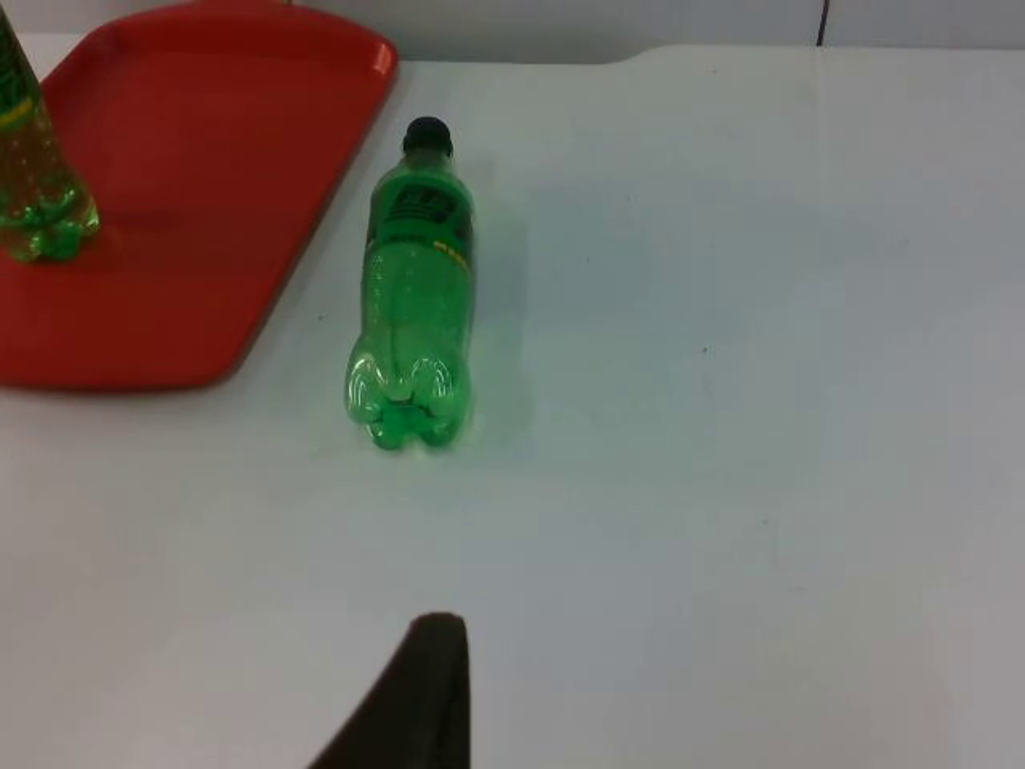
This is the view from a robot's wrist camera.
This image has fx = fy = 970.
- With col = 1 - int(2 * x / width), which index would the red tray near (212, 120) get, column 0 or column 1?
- column 1
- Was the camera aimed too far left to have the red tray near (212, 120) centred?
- no
